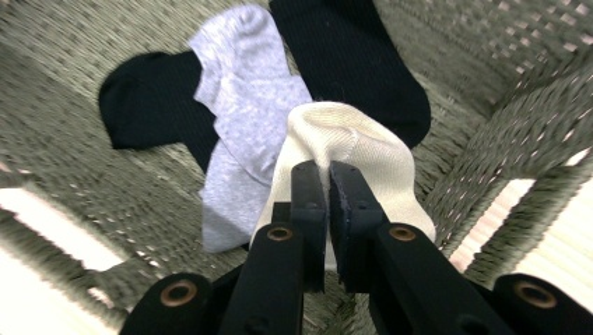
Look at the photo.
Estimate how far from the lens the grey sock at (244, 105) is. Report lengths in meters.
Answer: roughly 0.220m
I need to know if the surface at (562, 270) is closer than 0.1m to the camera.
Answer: no
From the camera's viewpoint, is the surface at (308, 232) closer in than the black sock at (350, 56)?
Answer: yes
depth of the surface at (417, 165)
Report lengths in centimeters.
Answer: roughly 23.8cm
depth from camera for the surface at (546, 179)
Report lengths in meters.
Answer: roughly 0.133m
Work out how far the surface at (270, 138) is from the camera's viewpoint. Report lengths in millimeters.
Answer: roughly 219mm
